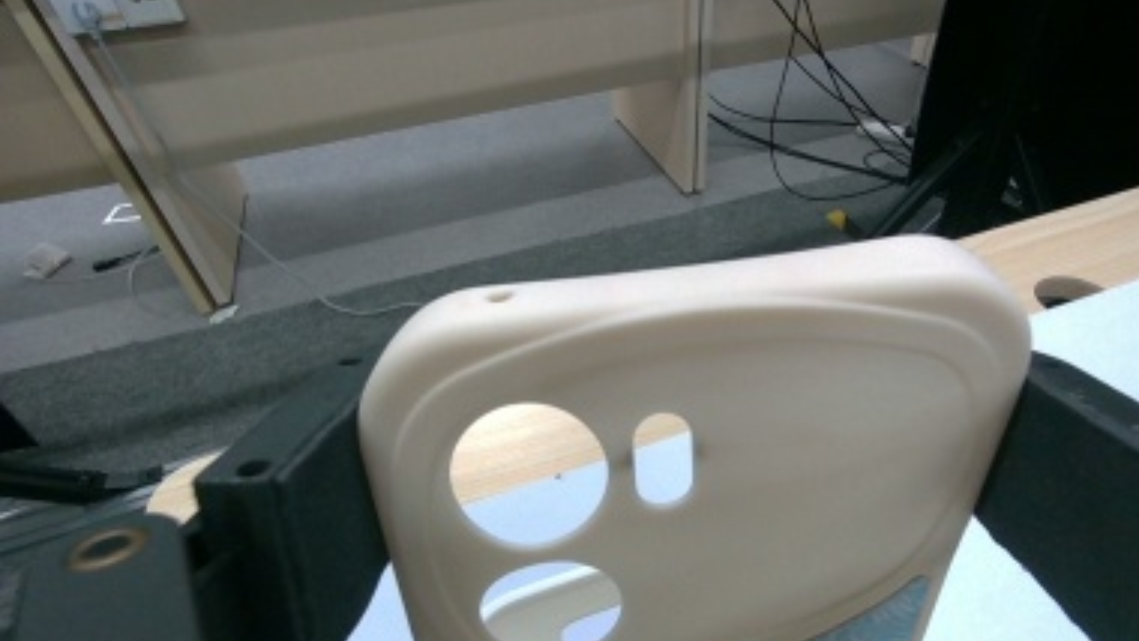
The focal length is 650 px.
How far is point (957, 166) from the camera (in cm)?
136.1
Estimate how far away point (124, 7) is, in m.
1.092
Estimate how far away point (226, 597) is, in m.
0.063
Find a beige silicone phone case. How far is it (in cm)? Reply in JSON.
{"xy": [831, 357], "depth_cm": 7.5}
